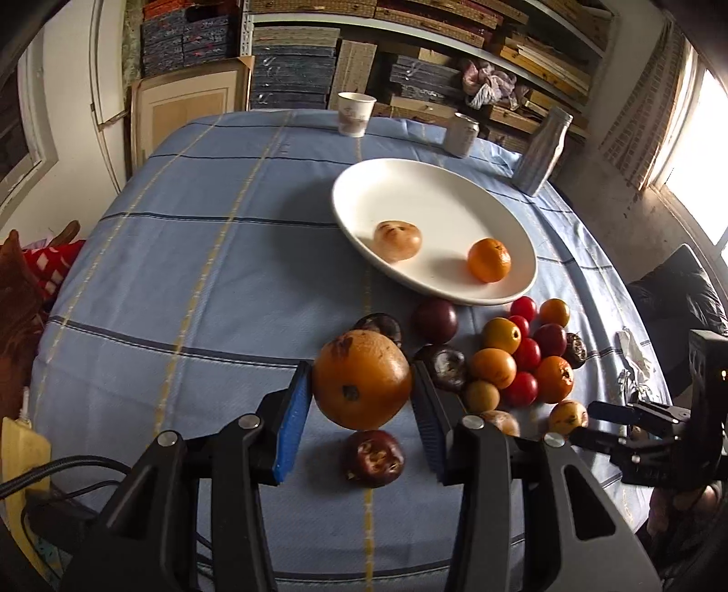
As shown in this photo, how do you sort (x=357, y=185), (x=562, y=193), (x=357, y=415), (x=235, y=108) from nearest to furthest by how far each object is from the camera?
(x=357, y=415), (x=357, y=185), (x=235, y=108), (x=562, y=193)

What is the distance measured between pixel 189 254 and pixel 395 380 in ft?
0.813

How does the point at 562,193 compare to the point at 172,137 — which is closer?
the point at 172,137

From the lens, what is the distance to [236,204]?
30.4cm

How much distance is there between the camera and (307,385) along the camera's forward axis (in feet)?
0.362

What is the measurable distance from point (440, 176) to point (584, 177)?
1614 mm

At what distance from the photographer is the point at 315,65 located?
3.098 feet

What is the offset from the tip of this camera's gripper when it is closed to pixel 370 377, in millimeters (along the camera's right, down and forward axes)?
(4, -5, -26)

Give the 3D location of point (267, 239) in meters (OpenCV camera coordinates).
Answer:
(-0.096, -0.064, 0.277)

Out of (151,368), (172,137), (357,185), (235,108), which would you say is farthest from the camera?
(235,108)

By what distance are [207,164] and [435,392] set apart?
44.3 centimetres

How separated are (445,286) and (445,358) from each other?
84 millimetres

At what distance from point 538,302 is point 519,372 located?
134 mm

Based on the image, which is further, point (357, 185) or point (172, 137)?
point (172, 137)

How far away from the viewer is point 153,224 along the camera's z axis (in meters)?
0.260

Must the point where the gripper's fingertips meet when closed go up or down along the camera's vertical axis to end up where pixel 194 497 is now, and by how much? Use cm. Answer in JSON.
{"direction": "down", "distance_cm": 2.5}

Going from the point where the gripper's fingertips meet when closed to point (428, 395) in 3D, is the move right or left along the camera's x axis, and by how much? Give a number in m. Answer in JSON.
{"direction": "right", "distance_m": 0.025}

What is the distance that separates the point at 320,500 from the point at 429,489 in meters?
0.077

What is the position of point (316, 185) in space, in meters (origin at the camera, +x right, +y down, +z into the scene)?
(-0.058, -0.155, 0.352)

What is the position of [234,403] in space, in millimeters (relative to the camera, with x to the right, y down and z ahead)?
(-91, 74, 178)

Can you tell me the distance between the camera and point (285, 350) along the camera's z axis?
21.1cm

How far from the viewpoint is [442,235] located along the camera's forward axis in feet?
1.048

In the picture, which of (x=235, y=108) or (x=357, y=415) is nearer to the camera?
(x=357, y=415)

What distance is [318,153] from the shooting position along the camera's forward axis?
41.4 cm

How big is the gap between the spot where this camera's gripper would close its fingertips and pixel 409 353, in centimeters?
10.6

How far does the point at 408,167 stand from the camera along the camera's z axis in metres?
0.368

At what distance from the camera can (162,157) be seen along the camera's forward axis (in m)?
0.346
